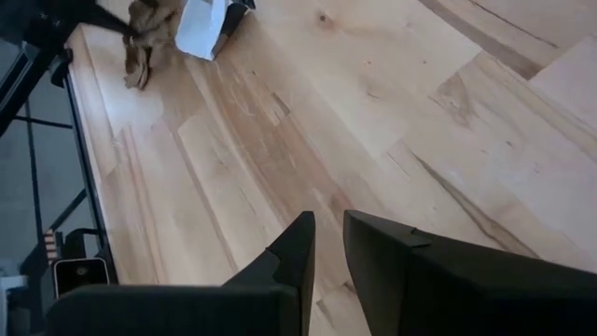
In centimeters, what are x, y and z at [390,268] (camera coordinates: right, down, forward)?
(2.0, 2.1, 6.5)

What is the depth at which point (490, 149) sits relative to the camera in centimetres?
16.8

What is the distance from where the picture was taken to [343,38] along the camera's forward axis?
0.754ft

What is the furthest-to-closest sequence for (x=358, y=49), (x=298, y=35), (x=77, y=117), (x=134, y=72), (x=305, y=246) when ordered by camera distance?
(x=77, y=117)
(x=134, y=72)
(x=298, y=35)
(x=358, y=49)
(x=305, y=246)

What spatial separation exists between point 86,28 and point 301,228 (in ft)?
1.84

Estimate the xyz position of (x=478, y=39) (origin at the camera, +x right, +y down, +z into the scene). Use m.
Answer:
(0.109, -0.080, 0.182)

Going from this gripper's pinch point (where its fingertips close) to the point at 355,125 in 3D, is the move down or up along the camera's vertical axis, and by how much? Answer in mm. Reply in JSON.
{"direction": "up", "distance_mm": 50}

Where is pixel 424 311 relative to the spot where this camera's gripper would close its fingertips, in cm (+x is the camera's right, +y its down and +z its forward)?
(1.1, 0.5, -5.8)

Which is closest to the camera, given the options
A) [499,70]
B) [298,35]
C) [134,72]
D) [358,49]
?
[499,70]

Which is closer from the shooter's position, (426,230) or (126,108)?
(426,230)

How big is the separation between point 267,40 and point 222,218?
16.1 centimetres

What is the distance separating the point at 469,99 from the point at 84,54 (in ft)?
1.73

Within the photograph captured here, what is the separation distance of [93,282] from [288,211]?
8.28 inches

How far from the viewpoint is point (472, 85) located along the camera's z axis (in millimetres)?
178

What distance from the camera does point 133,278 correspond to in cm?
29.3

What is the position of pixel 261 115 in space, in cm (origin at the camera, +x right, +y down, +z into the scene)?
(-3.2, -4.6, 25.4)

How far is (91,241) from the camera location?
1.072 ft

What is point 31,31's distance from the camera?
471 millimetres

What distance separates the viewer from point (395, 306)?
0.07m

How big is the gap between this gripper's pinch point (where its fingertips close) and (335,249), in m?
0.10

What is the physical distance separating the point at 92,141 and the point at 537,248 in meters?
0.46

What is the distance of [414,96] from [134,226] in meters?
0.29

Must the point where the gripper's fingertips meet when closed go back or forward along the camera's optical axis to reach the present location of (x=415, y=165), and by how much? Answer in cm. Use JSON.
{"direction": "forward", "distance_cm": 7.6}

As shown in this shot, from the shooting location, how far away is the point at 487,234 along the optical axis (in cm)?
16.0

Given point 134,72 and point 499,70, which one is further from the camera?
point 134,72

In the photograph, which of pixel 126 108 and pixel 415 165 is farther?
pixel 126 108

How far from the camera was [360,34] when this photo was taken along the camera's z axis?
8.78 inches
